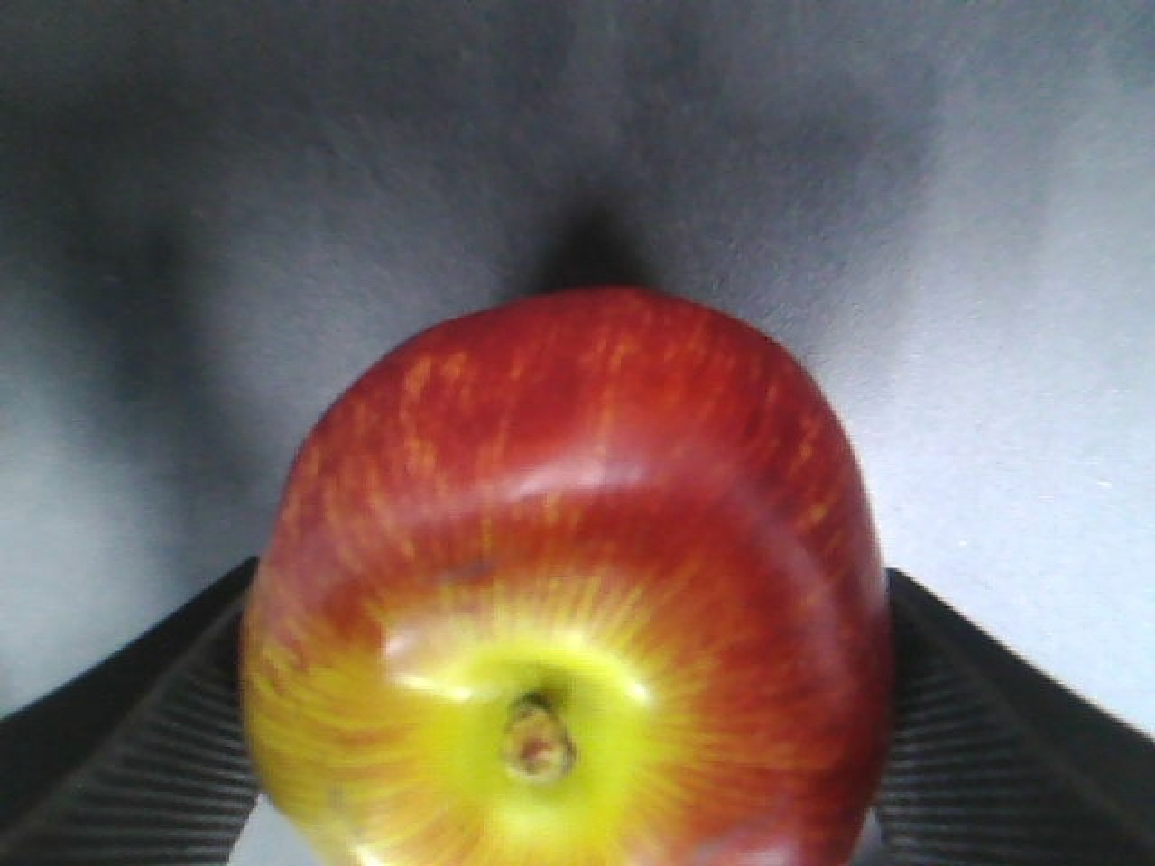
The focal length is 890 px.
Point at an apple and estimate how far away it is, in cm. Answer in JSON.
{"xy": [567, 623], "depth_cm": 8.0}
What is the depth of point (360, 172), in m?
0.14
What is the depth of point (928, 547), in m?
0.16
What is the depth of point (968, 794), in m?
0.09
